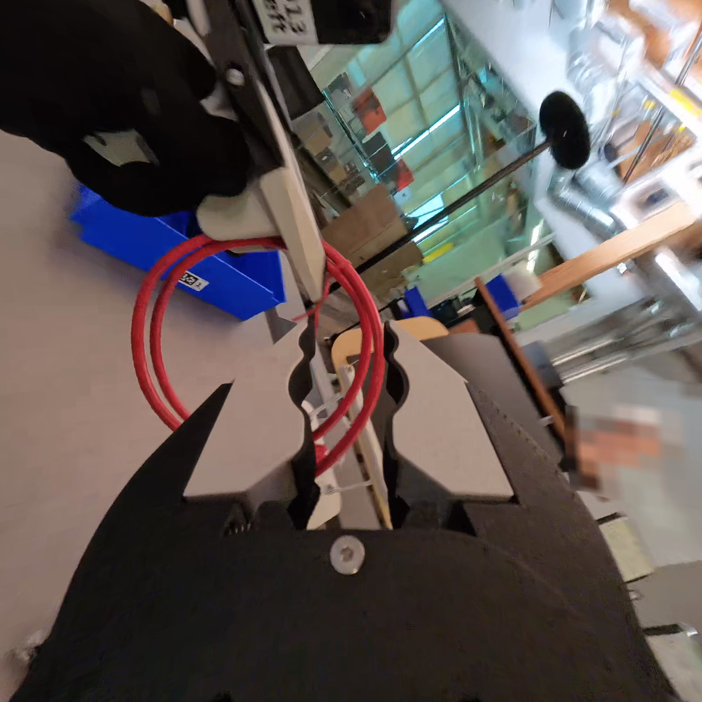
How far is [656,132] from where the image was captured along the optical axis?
2.668 metres

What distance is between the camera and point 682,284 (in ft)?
7.314

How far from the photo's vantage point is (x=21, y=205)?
344 millimetres

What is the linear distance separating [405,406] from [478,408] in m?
0.021

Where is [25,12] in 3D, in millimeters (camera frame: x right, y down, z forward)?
(-127, -133, 115)

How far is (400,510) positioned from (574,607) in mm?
395

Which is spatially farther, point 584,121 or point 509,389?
point 584,121

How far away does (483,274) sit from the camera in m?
3.961

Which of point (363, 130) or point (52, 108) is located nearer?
point (52, 108)

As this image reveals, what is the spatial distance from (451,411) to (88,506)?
1.164ft

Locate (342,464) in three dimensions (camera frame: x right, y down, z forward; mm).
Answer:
(-18, 250, 647)

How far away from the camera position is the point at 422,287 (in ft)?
15.313

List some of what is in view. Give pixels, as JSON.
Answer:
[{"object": "cord", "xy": [139, 323]}]

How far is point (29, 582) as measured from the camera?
0.739 ft

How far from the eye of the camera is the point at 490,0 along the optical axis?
301.3 cm

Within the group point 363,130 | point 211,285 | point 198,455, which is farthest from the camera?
point 363,130

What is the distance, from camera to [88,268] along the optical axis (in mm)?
376

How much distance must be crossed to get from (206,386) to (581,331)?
465.6 cm
